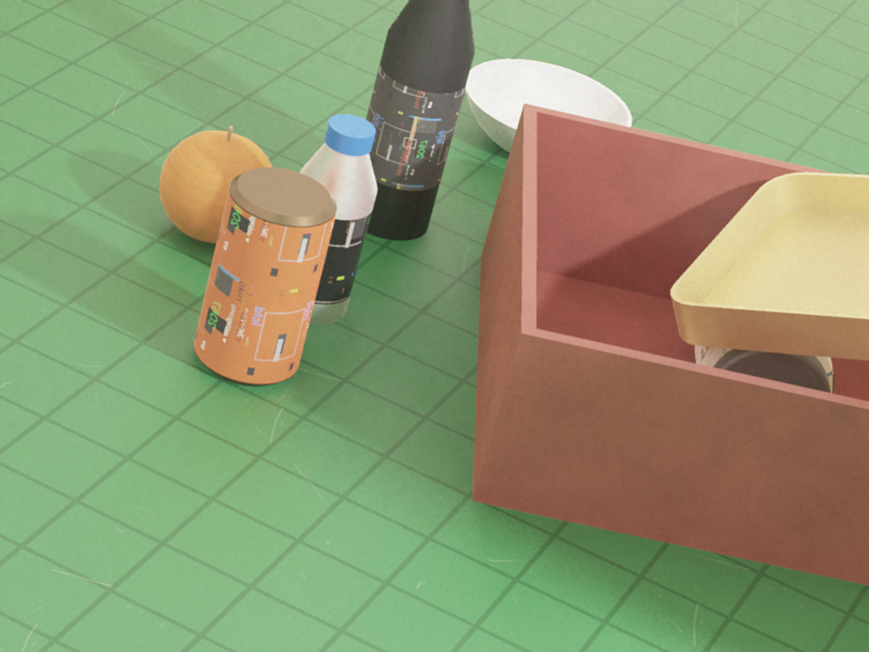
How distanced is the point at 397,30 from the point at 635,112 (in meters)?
0.37

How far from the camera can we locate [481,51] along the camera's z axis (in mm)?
2226

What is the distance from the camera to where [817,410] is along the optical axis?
1.65m

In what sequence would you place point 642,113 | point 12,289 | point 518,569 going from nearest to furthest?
point 518,569 → point 12,289 → point 642,113

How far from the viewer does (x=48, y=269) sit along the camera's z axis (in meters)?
1.80

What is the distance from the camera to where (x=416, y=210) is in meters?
1.93

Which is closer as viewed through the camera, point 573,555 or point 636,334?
point 573,555

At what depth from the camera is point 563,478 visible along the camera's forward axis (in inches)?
66.02

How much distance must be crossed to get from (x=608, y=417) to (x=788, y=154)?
0.60 meters

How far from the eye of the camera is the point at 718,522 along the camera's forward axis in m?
1.69

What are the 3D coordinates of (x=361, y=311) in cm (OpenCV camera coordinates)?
(-4.8, -1.0, 184.4)

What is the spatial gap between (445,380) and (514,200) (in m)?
0.12

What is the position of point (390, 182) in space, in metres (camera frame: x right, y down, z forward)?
(-0.030, -0.097, 1.911)

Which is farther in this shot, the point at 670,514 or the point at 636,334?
the point at 636,334

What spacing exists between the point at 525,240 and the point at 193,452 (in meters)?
0.24

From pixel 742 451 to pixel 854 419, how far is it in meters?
0.07

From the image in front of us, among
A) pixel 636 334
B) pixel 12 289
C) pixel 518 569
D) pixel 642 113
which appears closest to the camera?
pixel 518 569

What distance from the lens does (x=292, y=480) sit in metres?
1.66

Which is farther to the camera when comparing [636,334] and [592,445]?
[636,334]

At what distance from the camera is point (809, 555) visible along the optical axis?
170.0 centimetres

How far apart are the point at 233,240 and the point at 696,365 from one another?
286 mm

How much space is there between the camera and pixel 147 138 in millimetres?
1976

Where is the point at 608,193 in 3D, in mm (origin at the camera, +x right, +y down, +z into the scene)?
(117, -90, 1908)
